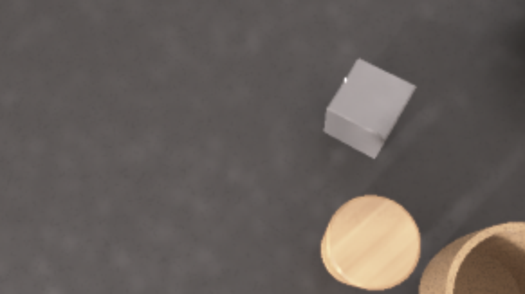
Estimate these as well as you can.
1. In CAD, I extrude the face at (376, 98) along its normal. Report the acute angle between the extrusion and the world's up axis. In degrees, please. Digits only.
0
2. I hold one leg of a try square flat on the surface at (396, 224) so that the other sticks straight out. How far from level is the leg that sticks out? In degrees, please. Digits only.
90
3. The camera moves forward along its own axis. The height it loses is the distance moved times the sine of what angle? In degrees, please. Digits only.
70
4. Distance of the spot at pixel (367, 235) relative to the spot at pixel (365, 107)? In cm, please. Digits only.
7.7
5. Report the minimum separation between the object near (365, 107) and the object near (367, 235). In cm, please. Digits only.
3.8
